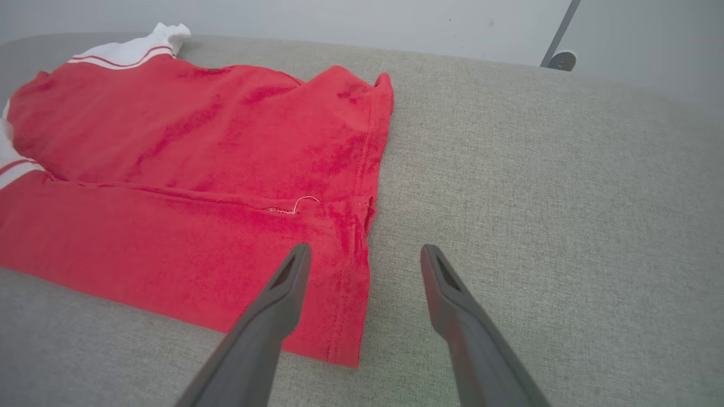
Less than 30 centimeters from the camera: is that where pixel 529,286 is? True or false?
True

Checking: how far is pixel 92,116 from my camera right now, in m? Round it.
About 0.27 meters

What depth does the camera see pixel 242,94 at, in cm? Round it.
About 25 centimeters

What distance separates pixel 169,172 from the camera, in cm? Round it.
About 23 centimeters

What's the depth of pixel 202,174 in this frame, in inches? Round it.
About 9 inches

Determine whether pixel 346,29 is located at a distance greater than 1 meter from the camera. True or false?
False

